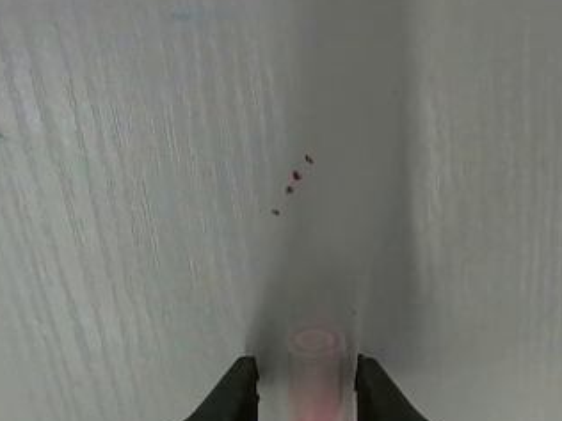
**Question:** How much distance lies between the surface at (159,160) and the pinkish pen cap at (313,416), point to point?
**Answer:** 6.8 cm

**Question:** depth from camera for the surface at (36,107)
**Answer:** 13.2 cm

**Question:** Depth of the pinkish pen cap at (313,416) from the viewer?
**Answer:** 15.6 cm

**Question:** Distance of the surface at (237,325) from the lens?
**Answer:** 14.8 cm

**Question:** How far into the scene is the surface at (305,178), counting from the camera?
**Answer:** 13.6 cm

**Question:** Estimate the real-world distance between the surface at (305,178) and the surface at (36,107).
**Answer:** 5.1 cm

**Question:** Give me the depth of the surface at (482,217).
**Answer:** 13.9 cm

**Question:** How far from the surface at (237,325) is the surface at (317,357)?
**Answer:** 1.9 cm

